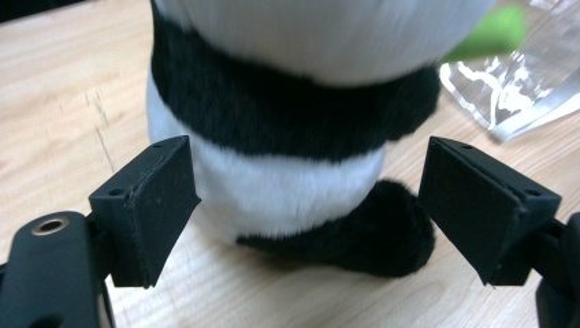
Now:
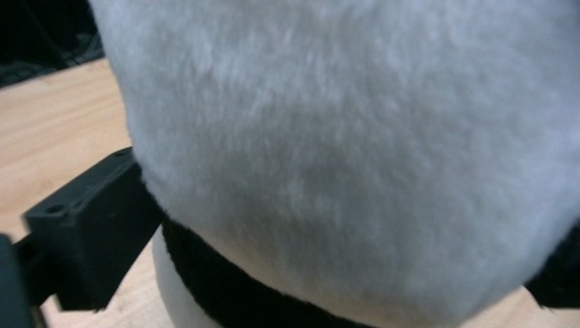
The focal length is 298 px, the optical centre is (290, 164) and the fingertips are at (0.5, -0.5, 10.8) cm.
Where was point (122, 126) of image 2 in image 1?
[124, 51]
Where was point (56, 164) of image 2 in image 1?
[61, 81]
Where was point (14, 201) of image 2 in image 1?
[21, 110]
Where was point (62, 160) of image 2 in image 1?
[66, 78]
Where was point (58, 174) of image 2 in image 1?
[62, 89]
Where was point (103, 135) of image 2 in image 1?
[105, 59]
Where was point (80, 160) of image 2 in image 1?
[83, 77]
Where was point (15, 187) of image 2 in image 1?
[22, 99]
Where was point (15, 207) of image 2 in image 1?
[22, 113]
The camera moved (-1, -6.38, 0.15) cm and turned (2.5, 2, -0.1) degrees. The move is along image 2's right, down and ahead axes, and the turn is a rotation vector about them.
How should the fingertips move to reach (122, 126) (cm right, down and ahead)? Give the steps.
Same point in image 1: (124, 51)
Lens distortion: small
Without the rotation = (124, 51) rotated by (-2.5, -2, 0.1) degrees = (113, 63)
Shift in y = 63 - 126 = -63 px
Pixels from centre = 63 - 164 = -101 px
Depth = (focal length * move down - pixels from centre * move ahead) / shift = (298 * (-6.38) - (-101) * 0.15) / (-63) = (-1901.24 - (-15.15)) / (-63) = -1886.09 / (-63) = 29.9 cm
Right of the camera = (x - centre x) * depth / focal length = (122 - 290) * 29.9 / 298 = -16.9 cm
Down from the camera = (y - centre y) * depth / focal length = (126 - 164) * 29.9 / 298 = -3.8 cm
From the fingertips = (right, down, depth) - fingertips = (-16.9, -3.8, 29.9) - (0.5, -0.5, 10.8) = (-17.4, -3.3, 19.1) cm
Would the fingertips close on that exact spot? no
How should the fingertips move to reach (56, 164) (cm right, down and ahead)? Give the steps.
Same point in image 1: (61, 81)
Lens distortion: small
Without the rotation = (61, 81) rotated by (-2.5, -2, 0.1) degrees = (47, 92)
Shift in y = 92 - 164 = -72 px
Pixels from centre = 92 - 164 = -72 px
Depth = (focal length * move down - pixels from centre * move ahead) / shift = (298 * (-6.38) - (-72) * 0.15) / (-72) = (-1901.24 - (-10.8)) / (-72) = -1890.44 / (-72) = 26.3 cm
Right of the camera ~ -20.9 cm
Down from the camera ~ 0.0 cm
From the fingertips = (right, down, depth) - fingertips = (-20.9, 0.0, 26.3) - (0.5, -0.5, 10.8) = (-21.4, 0.5, 15.5) cm
Would the fingertips close on that exact spot? no
